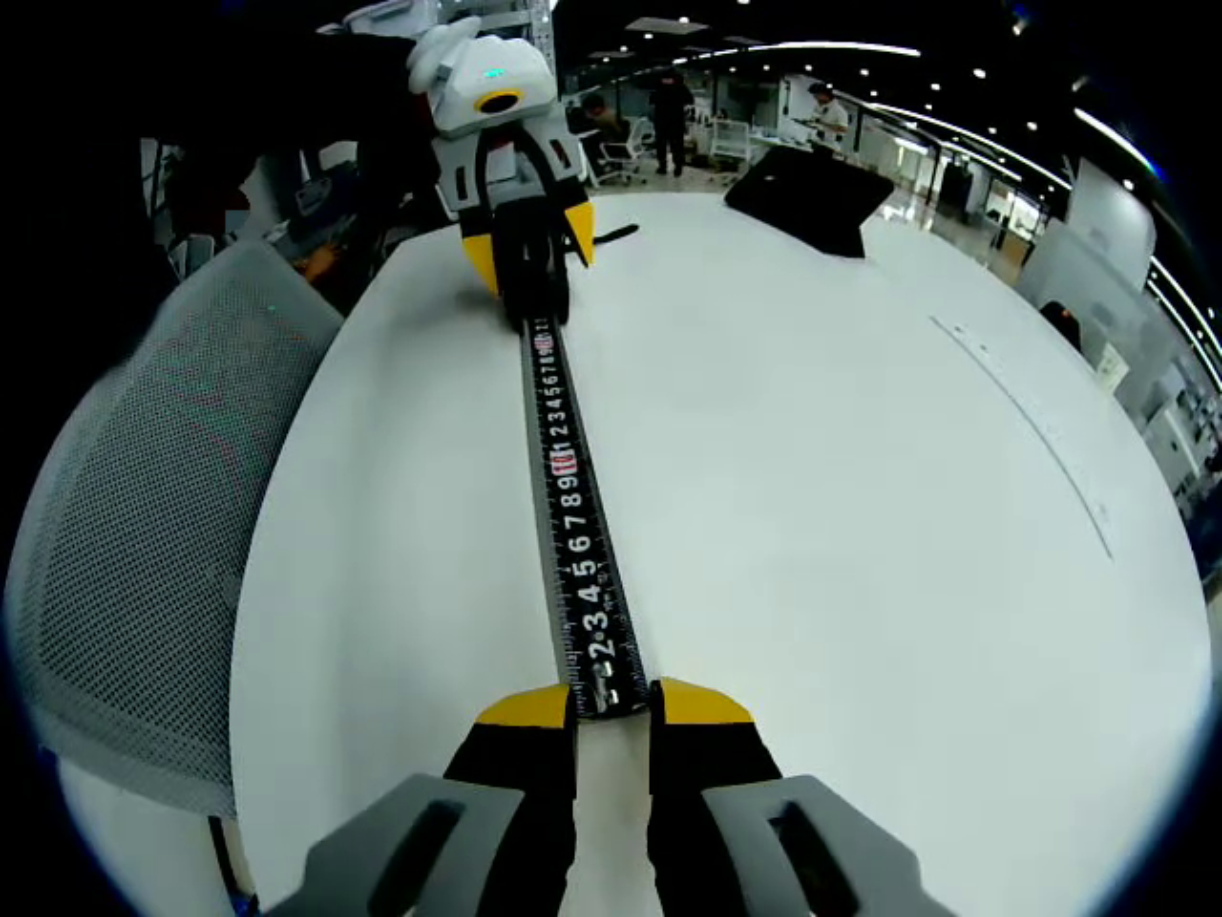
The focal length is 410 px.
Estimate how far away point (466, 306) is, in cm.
30.1
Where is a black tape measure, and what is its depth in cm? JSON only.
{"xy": [587, 602], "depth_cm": 13.5}
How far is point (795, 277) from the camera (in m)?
0.294
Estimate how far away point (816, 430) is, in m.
0.192
